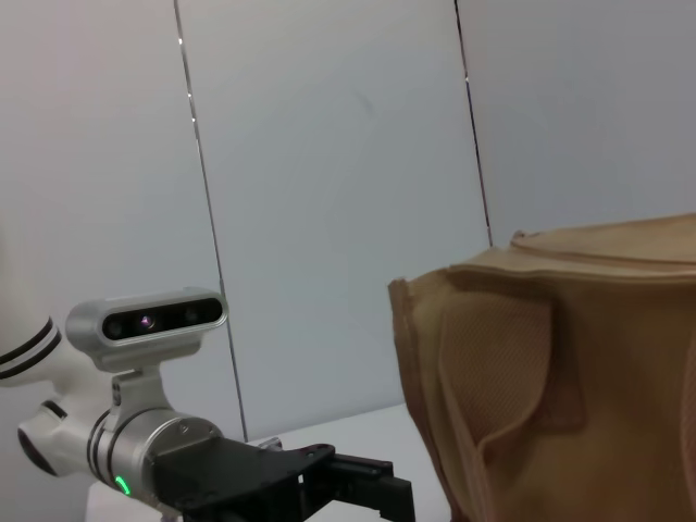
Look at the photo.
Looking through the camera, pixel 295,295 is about 87.9 centimetres away.
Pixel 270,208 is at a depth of 87.1 centimetres.
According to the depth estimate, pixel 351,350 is 90.5 centimetres from the camera.
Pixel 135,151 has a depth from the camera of 81.9 centimetres.
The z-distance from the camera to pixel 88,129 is 80.2 centimetres.
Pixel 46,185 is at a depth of 78.7 centimetres.
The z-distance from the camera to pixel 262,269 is 86.6 centimetres.
